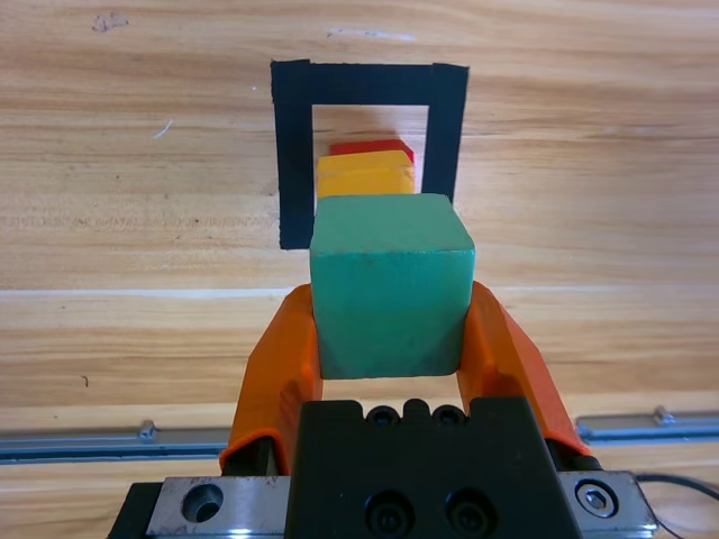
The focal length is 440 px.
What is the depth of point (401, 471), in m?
0.07
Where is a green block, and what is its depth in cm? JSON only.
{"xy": [390, 255], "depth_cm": 10.2}
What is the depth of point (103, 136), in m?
0.23
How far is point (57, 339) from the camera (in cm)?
28.3
